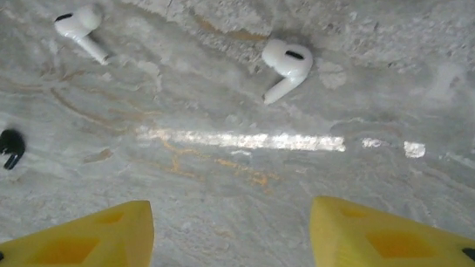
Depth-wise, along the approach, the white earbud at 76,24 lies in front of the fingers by 96 millimetres.
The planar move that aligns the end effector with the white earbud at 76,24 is 76 millimetres left and 28 millimetres up.
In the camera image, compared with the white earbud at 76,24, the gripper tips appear lower.
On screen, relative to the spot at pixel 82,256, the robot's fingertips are higher.
